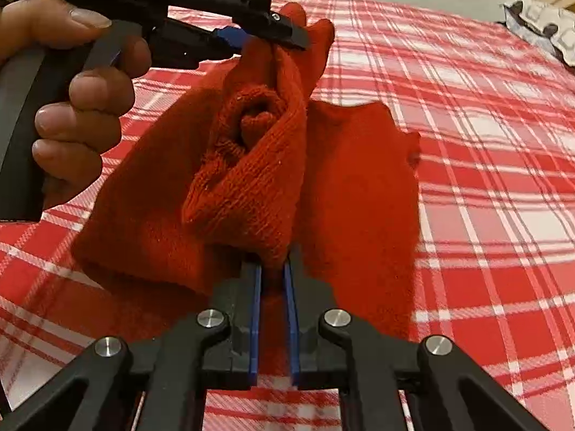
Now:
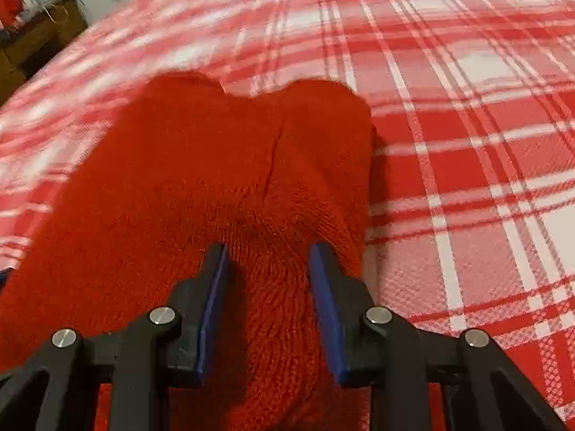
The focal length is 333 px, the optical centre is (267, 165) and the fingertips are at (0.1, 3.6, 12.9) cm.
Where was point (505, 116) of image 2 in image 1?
[497, 157]
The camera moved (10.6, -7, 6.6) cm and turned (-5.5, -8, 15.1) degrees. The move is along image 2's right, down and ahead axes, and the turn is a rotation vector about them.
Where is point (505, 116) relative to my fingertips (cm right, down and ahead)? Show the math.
Same point in image 1: (497, 157)
Lens distortion: too large to triangulate
Depth ≈ 18.9 cm
Right of the camera ≈ 16.8 cm
Down from the camera ≈ -3.5 cm
Offset = (right, down, depth) - fingertips = (16.8, -3.5, 18.9) - (0.1, 3.6, 12.9) = (16.7, -7.1, 6.0) cm
Between the fingers? no
